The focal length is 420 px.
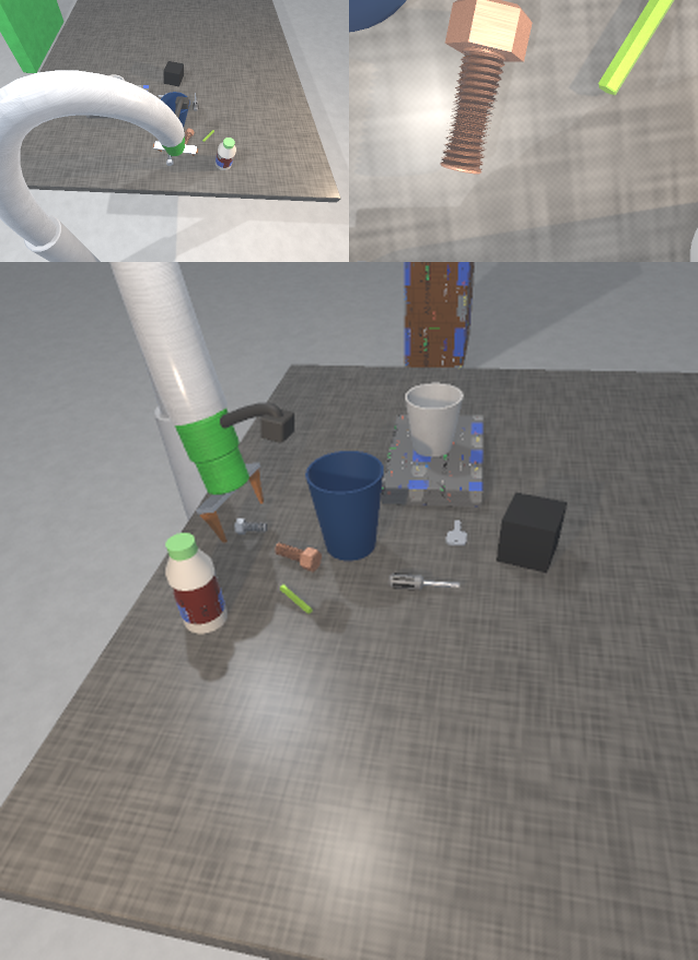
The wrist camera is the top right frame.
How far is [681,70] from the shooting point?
7.14 inches

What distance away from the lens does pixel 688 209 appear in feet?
0.60

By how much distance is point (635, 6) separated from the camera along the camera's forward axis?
17.6cm

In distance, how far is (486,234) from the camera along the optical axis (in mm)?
165
